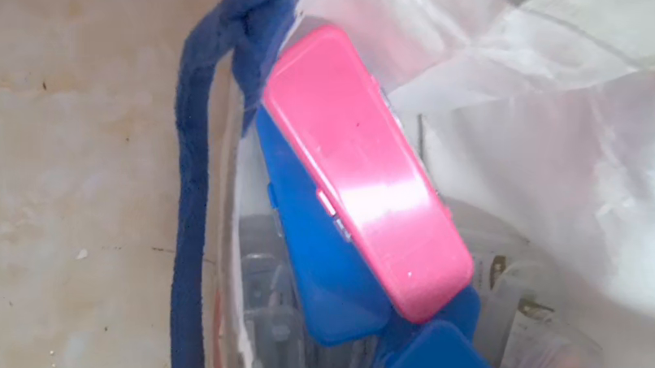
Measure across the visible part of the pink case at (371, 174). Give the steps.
Physical size ≈ 5.2 cm
Opposite edges: (324, 203), (413, 150)
Size in the image = √((413 − 324)² + (203 − 150)²) = 104 px
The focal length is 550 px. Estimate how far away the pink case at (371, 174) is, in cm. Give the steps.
Depth = focal length × physical size ÷ size in the image = 550 × 5.2 ÷ 104 = 27.5 cm
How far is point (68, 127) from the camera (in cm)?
35.1
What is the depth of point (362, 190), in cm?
28.1
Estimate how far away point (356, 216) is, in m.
0.283
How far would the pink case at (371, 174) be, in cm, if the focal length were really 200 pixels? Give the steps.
Depth = focal length × physical size ÷ size in the image = 200 × 5.2 ÷ 104 = 10.0 cm
